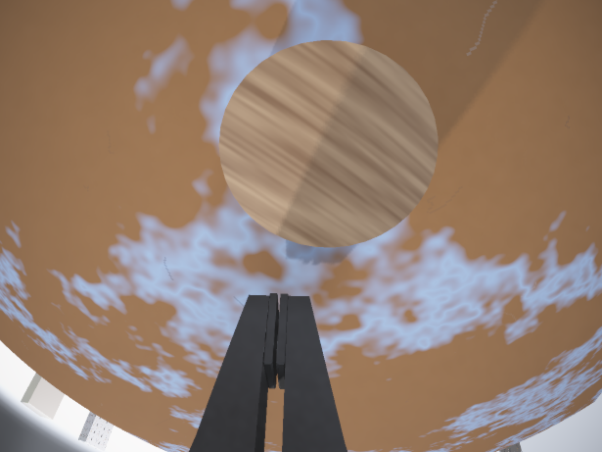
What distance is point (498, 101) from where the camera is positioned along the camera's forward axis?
6.2 cm

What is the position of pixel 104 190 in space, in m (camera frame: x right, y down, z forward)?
(-0.067, -0.012, 0.084)

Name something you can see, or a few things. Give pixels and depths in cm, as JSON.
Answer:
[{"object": "cylinder", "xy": [328, 143], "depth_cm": 4.8}]

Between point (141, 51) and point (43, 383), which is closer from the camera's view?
point (141, 51)

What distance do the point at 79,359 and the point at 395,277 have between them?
0.230 metres

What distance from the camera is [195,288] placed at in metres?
0.105

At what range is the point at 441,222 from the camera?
0.275 feet

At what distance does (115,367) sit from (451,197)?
0.217 metres

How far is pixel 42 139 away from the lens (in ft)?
0.239

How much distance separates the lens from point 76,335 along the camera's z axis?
0.142 meters

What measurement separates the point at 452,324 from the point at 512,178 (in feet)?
0.222

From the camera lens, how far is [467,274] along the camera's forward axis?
0.310 ft

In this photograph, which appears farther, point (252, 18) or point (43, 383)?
point (43, 383)

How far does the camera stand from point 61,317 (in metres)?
0.133

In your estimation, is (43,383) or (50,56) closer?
(50,56)

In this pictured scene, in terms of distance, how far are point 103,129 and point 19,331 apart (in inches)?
9.82

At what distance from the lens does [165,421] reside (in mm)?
213

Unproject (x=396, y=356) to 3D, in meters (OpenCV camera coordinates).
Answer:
(0.045, 0.061, 0.124)
